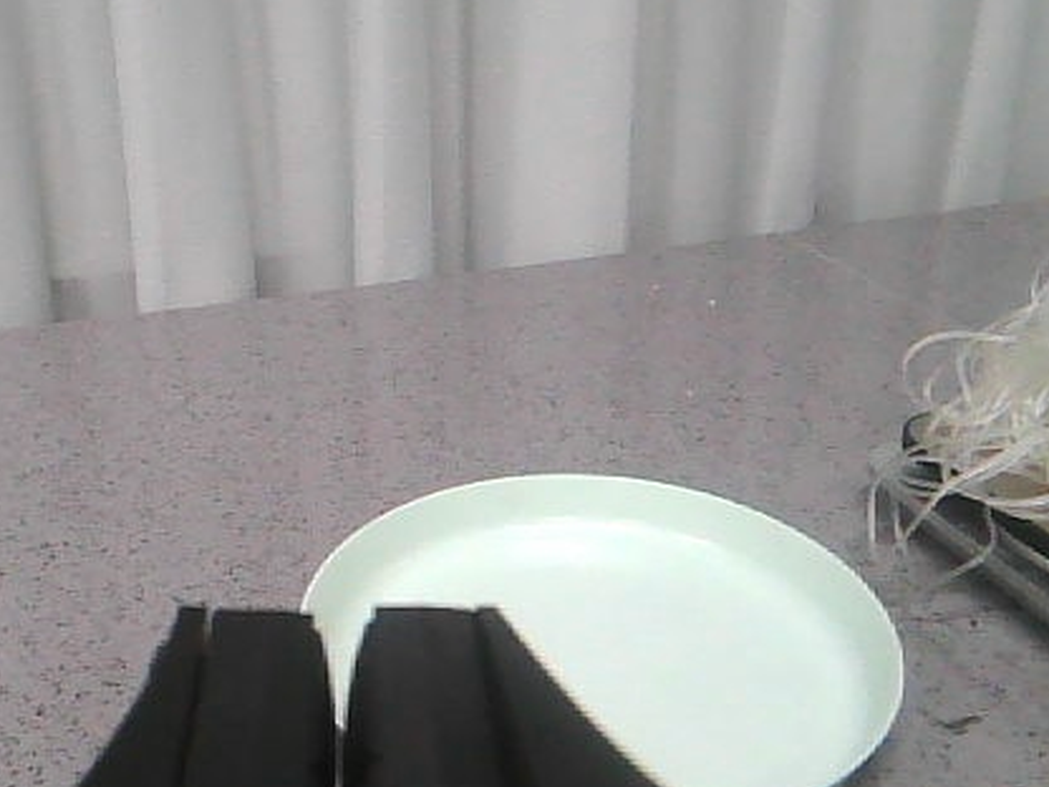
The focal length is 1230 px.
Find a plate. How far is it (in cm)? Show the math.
Position in the image: (709, 636)
Edges: (343, 543), (892, 721)
Apparent size = √((892 - 343)² + (721 - 543)²) = 577 px
Actual size ≈ 18.3 cm
Depth = focal length · actual size / apparent size = 1230 · 18.3 / 577 = 39.0 cm
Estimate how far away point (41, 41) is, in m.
0.691
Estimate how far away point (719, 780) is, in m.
0.350
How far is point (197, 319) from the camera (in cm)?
70.8
